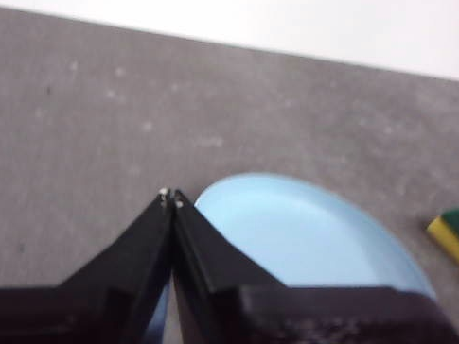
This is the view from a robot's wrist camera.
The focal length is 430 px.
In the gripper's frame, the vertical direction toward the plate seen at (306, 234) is down.
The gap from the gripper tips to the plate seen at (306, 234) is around 30.1 centimetres.
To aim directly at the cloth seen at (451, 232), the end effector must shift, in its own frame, down.
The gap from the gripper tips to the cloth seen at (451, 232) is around 41.5 centimetres.
